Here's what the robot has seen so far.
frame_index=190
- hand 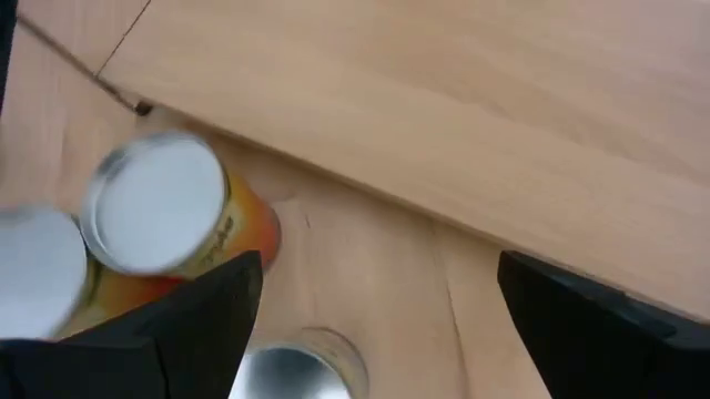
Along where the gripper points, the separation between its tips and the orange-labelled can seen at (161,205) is 2.0 inches.
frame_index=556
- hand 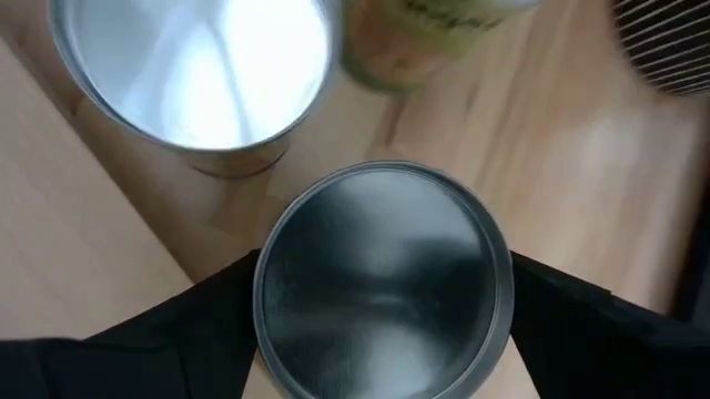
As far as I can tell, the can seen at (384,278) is 3.6 inches from the camera.
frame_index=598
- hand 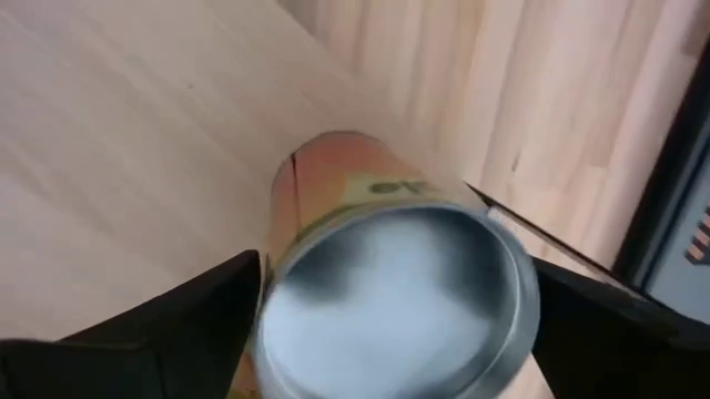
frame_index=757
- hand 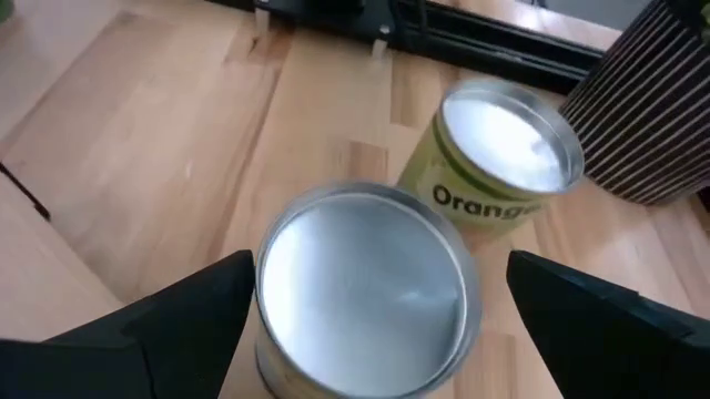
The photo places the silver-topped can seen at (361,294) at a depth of 4.1 inches.
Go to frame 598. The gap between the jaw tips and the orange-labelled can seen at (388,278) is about 0.7 inches.
